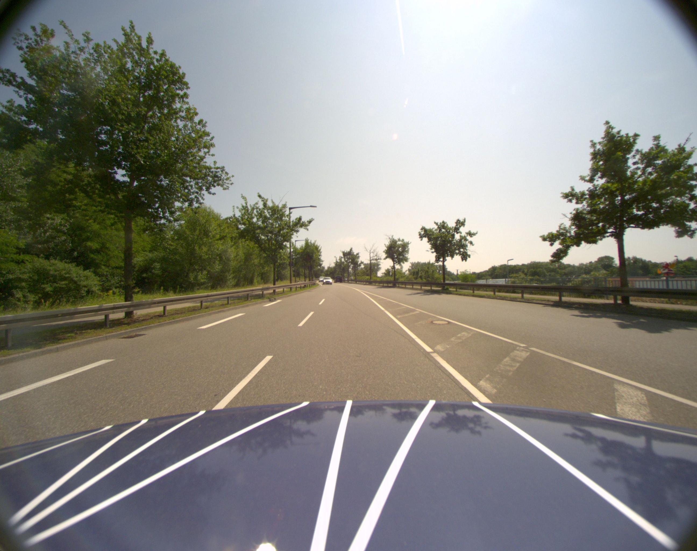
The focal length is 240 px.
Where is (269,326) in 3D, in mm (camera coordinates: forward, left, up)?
(8491, 2808, -1680)

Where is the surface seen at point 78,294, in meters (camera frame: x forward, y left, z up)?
(12.27, 13.59, -0.82)

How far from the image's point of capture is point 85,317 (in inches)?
267

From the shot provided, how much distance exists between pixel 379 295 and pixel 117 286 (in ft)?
60.8

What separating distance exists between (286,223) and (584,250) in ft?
58.0

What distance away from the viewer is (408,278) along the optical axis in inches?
1564

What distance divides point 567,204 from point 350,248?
5875cm

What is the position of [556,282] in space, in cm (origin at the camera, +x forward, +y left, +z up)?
(1501, -1269, -29)

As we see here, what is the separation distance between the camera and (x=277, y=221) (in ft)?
65.8

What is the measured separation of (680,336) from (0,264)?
23.8m

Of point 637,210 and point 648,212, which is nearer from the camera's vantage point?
point 648,212

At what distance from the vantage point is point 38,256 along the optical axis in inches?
547

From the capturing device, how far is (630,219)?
367 inches

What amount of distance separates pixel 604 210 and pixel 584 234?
41.8 inches

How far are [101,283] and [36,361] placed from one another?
545 inches

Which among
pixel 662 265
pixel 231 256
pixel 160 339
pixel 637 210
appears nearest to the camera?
pixel 160 339

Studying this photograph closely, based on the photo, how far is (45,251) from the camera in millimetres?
14033

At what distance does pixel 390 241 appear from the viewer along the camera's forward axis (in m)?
32.8

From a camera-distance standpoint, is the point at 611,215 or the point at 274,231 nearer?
the point at 611,215

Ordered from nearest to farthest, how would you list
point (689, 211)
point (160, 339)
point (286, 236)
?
point (160, 339) → point (689, 211) → point (286, 236)

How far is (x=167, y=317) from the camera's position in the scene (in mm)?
9755

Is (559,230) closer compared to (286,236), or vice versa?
(559,230)

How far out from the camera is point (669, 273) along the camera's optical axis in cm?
2669
